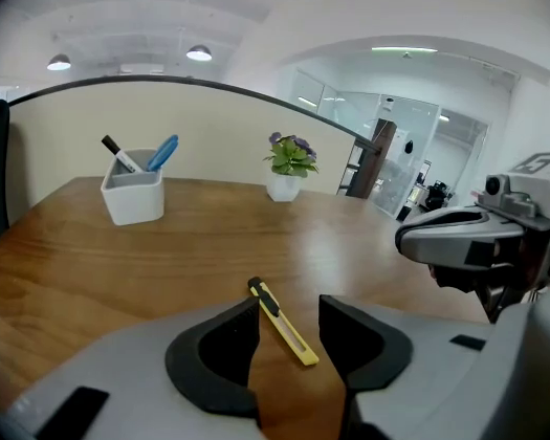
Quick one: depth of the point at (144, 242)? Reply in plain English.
The point at (144, 242) appears at a camera distance of 184 mm.
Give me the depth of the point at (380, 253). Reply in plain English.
Seen from the camera, the point at (380, 253) lies at a depth of 263 mm.
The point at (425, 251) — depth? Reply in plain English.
The camera sees the point at (425, 251) at a depth of 91 mm.
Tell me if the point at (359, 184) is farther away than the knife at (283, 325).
Yes.
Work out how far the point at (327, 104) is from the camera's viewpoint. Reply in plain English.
The camera depth at the point at (327, 104) is 3319 mm.
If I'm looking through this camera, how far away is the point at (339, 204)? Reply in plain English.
Looking through the camera, the point at (339, 204) is about 438 mm away.
